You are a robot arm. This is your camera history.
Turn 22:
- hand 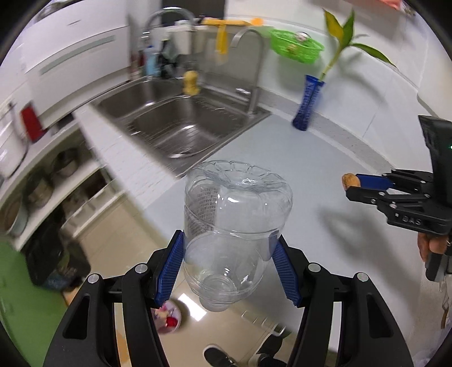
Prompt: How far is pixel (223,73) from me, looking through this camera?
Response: It's 595 mm away.

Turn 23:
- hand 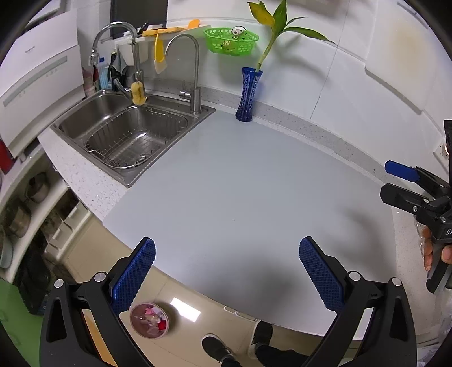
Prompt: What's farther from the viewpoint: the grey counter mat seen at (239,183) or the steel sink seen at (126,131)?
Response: That's the steel sink.

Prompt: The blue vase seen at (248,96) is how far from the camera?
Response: Roughly 463 mm from the viewpoint.

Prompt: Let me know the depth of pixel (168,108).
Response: 556 mm from the camera.

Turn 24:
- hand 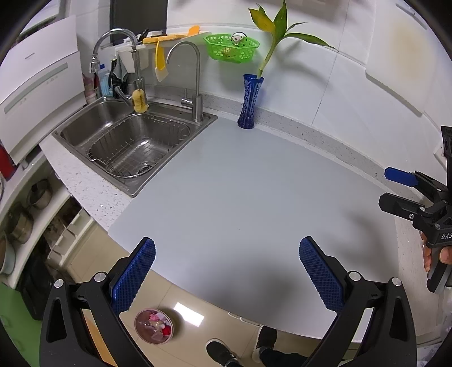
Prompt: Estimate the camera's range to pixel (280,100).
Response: 486 mm or so.

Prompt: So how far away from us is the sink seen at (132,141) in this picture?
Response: The depth is 620 mm.

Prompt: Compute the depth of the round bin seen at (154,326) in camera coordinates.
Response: 706 mm from the camera.

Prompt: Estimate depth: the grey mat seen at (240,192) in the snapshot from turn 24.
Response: 376 mm, roughly.

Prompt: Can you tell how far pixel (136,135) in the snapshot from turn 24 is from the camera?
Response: Its depth is about 617 mm.

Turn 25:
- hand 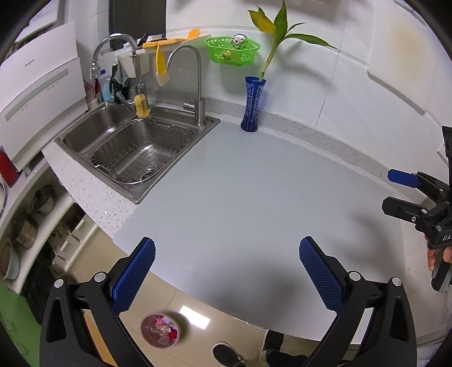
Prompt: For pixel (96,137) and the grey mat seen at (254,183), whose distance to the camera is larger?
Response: I'd go with pixel (96,137).

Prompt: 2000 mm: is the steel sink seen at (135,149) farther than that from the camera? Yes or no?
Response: No

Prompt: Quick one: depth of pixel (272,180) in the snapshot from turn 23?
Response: Estimated at 391 mm.

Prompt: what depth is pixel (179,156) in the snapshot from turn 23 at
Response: The depth is 403 mm.

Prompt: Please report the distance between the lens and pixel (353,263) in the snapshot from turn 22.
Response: Around 248 mm.

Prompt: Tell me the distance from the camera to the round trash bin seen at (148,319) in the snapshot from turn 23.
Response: 720 mm.

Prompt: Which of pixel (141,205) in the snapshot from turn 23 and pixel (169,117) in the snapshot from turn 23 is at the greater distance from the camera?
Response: I think pixel (169,117) in the snapshot from turn 23.

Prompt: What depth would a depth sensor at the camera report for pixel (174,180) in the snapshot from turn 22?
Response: Maybe 328 mm.

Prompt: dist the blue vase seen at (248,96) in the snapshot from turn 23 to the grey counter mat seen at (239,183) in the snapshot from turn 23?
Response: I get 282 mm.

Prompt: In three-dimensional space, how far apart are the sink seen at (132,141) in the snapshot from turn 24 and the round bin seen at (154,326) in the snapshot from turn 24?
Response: Straight line: 990 mm.

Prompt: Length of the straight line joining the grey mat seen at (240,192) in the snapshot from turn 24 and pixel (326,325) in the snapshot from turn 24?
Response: That's roughly 333 mm.

